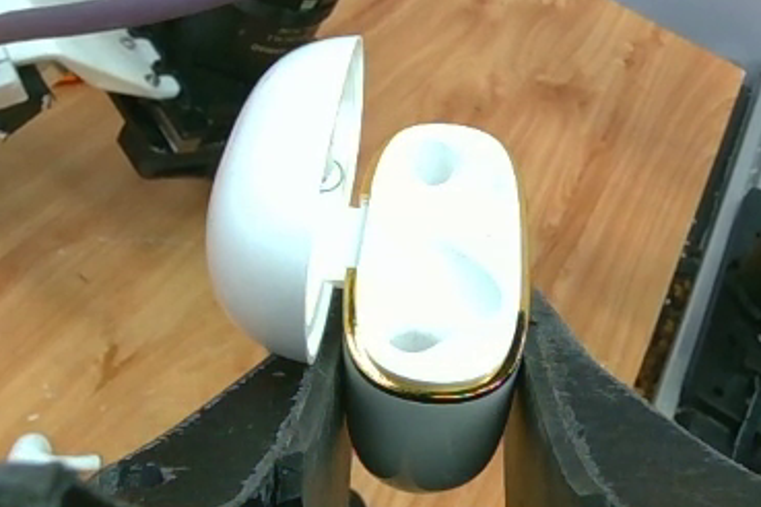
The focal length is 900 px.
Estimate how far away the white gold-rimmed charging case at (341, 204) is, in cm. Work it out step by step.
Physical size ≈ 4.7 cm
Edge pixels: (247, 100), (510, 391)
Size in the image = √((510 − 247)² + (391 − 100)²) = 392 px
Depth = focal length × physical size / size in the image = 900 × 4.7 / 392 = 10.8 cm
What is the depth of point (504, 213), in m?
0.120
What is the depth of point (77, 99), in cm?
46.2
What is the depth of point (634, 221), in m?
0.539
